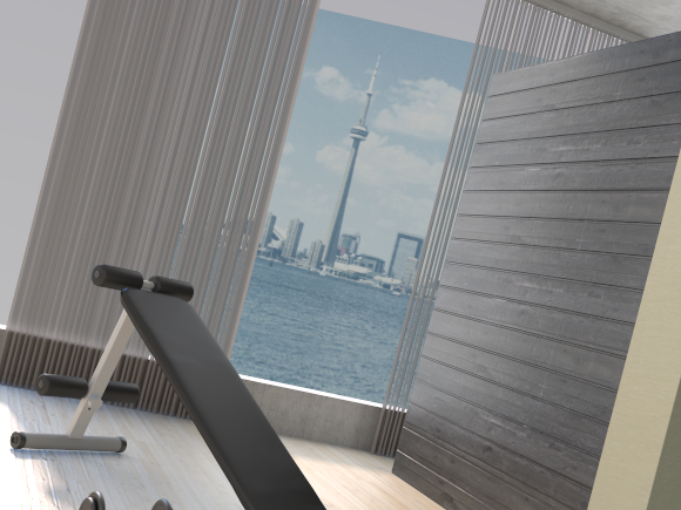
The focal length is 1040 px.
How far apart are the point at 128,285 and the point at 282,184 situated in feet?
105

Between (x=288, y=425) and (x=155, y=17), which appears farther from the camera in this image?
(x=288, y=425)

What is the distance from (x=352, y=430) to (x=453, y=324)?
111 cm

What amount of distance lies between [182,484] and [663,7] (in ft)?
11.8

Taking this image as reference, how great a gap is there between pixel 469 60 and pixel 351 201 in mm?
6113

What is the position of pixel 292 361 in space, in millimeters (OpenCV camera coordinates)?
(-1604, 3631, 35340)

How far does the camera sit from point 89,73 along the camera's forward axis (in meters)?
5.28

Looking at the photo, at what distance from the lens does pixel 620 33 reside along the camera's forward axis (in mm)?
6140

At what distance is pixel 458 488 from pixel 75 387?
5.79 feet

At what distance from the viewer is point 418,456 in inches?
201

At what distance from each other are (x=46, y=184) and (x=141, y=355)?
0.97m

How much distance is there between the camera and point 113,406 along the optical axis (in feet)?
17.6

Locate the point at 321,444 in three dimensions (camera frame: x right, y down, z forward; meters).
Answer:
(-0.11, 1.05, 5.72)

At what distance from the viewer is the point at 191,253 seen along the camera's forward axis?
17.9 feet

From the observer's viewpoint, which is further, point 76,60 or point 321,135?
point 321,135

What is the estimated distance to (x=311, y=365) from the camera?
116 feet

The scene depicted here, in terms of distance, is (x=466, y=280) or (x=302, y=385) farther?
(x=302, y=385)

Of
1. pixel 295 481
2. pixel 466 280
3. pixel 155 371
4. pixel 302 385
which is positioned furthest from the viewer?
pixel 302 385

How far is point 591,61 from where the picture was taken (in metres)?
4.51

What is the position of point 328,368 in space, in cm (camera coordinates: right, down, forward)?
(-41, 385, 3510)

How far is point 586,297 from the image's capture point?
407 centimetres

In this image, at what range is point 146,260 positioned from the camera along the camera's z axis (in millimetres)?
5388

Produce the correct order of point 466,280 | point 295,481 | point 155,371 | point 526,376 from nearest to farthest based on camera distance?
point 295,481 < point 526,376 < point 466,280 < point 155,371
